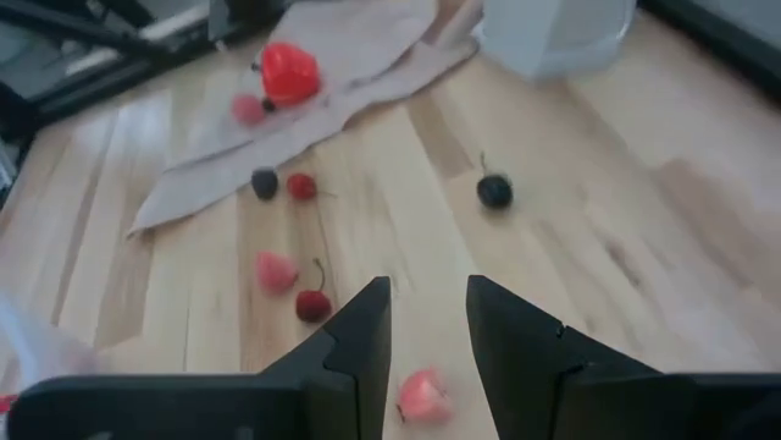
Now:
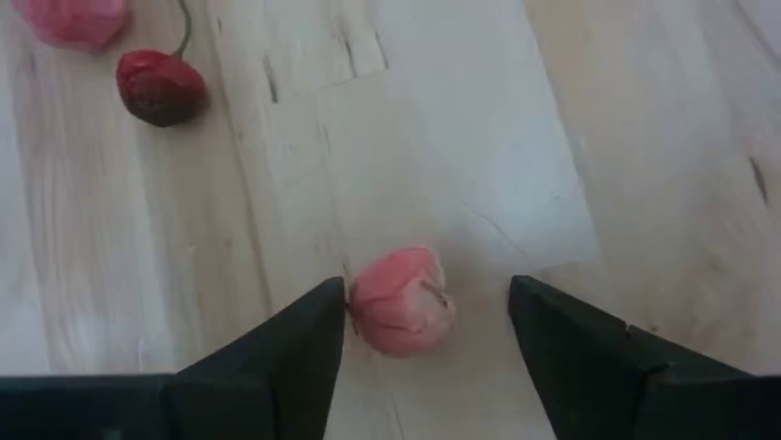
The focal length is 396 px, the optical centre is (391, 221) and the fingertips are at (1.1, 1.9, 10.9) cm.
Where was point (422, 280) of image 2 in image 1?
[430, 383]
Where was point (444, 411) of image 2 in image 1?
out of view
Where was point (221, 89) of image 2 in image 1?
[336, 304]
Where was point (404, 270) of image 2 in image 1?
[420, 376]
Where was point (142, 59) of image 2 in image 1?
[306, 294]
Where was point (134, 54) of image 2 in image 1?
[303, 292]
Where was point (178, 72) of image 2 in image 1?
[320, 298]
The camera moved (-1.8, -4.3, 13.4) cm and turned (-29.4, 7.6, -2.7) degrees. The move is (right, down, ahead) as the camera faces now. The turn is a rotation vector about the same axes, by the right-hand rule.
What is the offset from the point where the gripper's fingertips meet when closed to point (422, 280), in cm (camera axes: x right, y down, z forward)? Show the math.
Same point in image 1: (430, 383)
Lens distortion: small
Corrected for the turn = (430, 383) rotated by (29.4, -7.6, 2.7) degrees = (373, 171)
Disparity in y = 171 - 280 = -109 px
Pixels from centre = 171 - 221 = -50 px
Depth = (focal length * move down - pixels from centre * move ahead) / disparity = (396 * (-4.3) - (-50) * 13.4) / (-109) = (-1702.8 - (-670)) / (-109) = -1032.8 / (-109) = 9.5 cm
Right of the camera = (x - centre x) * depth / focal length = (422 - 391) * 9.5 / 396 = 0.7 cm
Down from the camera = (y - centre y) * depth / focal length = (280 - 221) * 9.5 / 396 = 1.4 cm
From the fingertips = (right, down, depth) - fingertips = (0.7, 1.4, 9.5) - (1.1, 1.9, 10.9) = (-0.4, -0.5, -1.4) cm
Is that point where the fingertips would close? yes
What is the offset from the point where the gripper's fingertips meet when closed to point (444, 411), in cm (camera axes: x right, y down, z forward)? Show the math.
Same point in image 1: out of view, so can't triangulate
Depth: about 11.2 cm
Right of the camera = (x - centre x) * depth / focal length = (444 - 391) * 11.2 / 396 = 1.5 cm
Down from the camera = (y - centre y) * depth / focal length = (411 - 221) * 11.2 / 396 = 5.4 cm
From the fingertips = (right, down, depth) - fingertips = (1.5, 5.4, 11.2) - (1.1, 1.9, 10.9) = (0.4, 3.5, 0.3) cm
Is that point where the fingertips would close? no
